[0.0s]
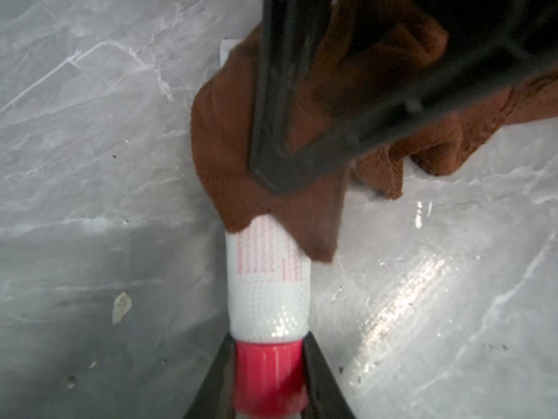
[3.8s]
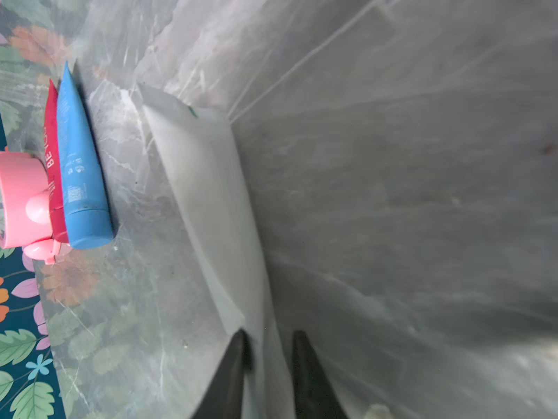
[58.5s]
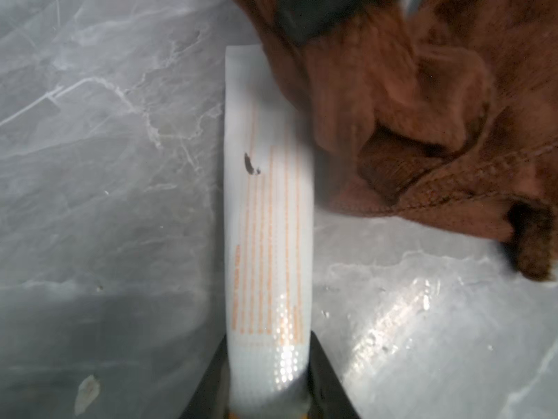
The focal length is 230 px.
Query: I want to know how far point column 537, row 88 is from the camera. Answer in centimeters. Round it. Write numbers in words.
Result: eleven centimetres
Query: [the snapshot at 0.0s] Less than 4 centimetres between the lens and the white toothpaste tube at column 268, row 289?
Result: nope
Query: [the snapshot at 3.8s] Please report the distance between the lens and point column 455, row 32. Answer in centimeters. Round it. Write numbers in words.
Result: seven centimetres
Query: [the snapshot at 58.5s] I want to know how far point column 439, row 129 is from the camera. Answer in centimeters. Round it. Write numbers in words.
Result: nine centimetres
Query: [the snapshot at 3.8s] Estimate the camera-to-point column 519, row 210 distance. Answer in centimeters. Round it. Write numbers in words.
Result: six centimetres
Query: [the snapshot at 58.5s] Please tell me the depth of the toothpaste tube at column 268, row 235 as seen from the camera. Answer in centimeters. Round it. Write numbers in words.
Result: nine centimetres
